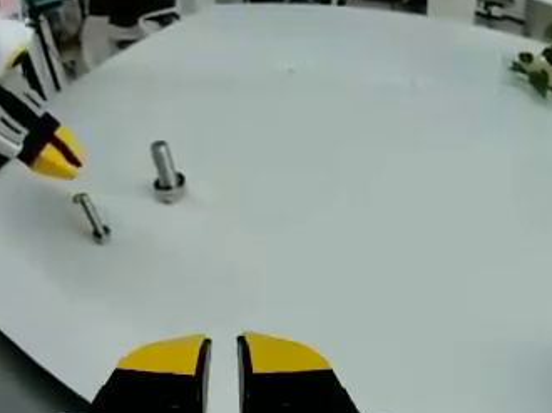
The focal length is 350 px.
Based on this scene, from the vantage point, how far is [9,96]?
0.261 meters

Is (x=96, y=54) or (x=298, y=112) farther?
(x=96, y=54)

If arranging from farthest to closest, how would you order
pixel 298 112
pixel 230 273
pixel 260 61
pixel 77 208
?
pixel 260 61, pixel 298 112, pixel 77 208, pixel 230 273

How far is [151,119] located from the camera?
0.514 metres

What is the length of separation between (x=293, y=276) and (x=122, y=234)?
180 millimetres

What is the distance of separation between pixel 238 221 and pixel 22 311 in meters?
0.237

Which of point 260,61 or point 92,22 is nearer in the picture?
point 260,61

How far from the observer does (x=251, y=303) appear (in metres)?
0.283

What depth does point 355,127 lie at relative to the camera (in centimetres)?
46.8

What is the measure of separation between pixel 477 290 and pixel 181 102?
1.648 feet

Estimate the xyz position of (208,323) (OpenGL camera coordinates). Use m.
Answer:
(-0.051, -0.095, -0.269)

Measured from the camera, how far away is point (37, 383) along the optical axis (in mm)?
217

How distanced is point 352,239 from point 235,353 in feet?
0.494

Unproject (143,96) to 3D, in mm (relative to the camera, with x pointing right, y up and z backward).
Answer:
(-237, 200, -584)

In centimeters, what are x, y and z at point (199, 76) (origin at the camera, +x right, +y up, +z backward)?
(-14.1, 25.0, -63.2)

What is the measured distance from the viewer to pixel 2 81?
0.245 m

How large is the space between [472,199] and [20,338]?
0.482 meters

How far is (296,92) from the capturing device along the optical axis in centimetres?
55.3

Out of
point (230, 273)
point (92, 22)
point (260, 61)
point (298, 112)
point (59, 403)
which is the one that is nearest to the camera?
point (59, 403)

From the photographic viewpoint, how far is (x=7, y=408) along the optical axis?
7.30 inches

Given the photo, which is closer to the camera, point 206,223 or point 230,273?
point 230,273

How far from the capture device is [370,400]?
219 millimetres

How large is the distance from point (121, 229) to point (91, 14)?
235.5 centimetres
